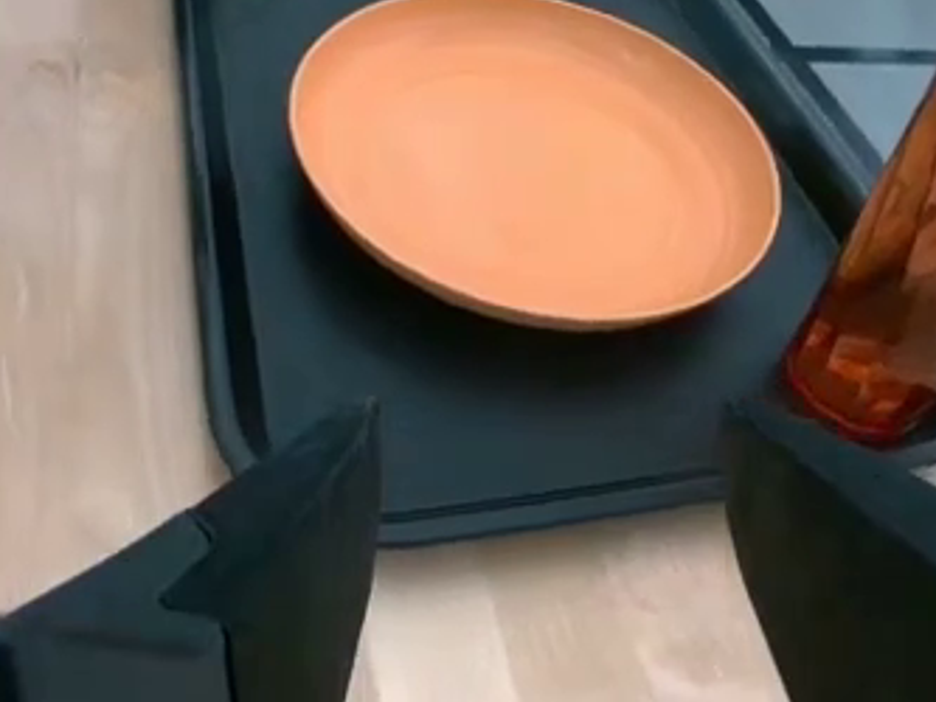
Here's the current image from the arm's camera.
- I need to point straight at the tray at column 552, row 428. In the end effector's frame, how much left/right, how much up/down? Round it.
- right by 3 centimeters, down by 13 centimeters
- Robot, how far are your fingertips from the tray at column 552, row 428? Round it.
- about 26 centimeters
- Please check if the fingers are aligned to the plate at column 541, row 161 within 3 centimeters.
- nope
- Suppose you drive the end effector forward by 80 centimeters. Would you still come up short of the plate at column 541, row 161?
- nope
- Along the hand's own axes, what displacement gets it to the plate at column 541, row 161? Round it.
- right by 3 centimeters, down by 5 centimeters, forward by 37 centimeters
